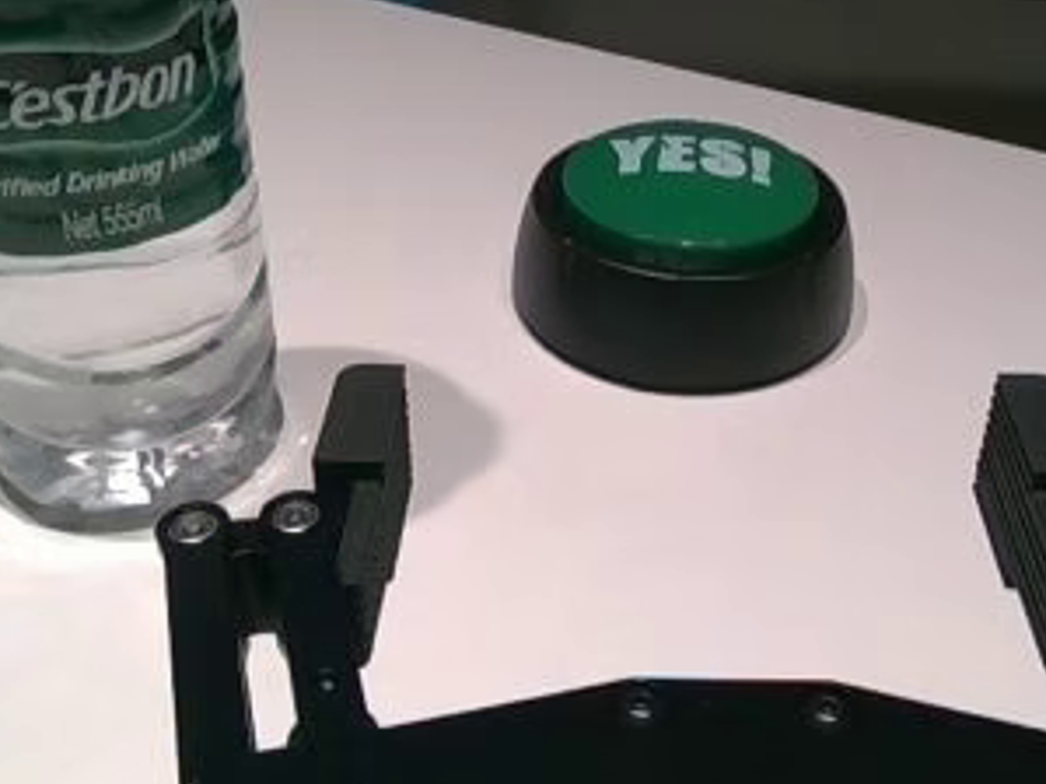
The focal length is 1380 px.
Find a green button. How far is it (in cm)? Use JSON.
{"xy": [680, 190], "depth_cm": 33.5}
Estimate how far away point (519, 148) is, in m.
0.44
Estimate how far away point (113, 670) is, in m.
0.26
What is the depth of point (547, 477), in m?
0.31
